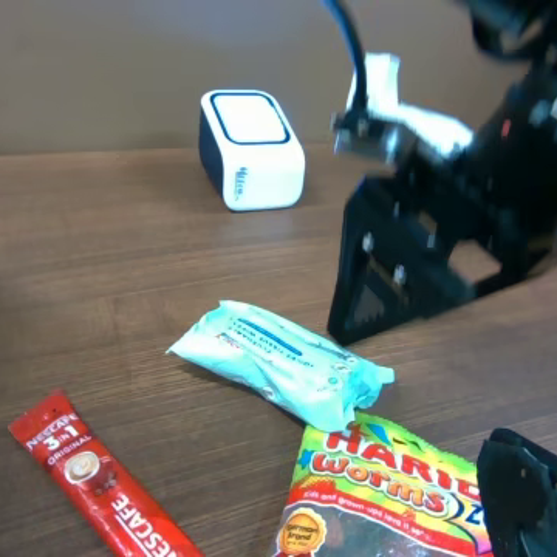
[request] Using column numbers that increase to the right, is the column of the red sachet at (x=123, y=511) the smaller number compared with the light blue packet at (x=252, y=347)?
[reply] yes
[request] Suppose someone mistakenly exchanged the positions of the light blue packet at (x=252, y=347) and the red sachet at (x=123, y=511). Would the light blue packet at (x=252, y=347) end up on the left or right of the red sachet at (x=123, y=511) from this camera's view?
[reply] left
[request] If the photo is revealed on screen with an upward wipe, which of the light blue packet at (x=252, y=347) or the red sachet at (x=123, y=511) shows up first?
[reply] the red sachet
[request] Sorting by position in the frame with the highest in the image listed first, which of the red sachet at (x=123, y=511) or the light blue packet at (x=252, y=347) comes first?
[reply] the light blue packet
